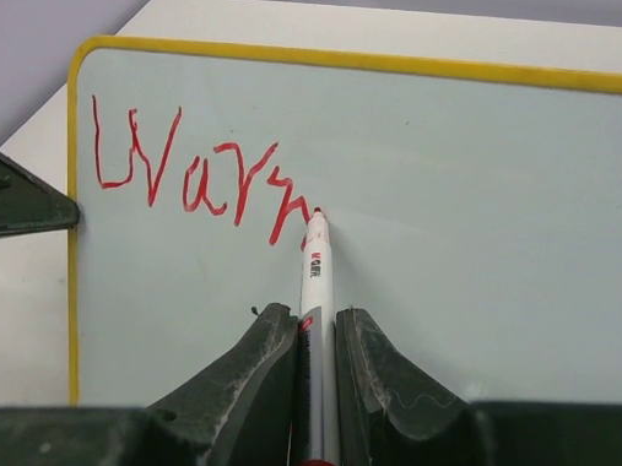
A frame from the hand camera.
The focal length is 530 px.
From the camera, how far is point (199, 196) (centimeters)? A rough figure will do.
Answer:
25
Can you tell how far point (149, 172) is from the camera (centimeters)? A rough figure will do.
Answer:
26
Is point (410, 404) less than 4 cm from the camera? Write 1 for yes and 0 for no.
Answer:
0
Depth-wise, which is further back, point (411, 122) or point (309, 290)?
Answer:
point (411, 122)
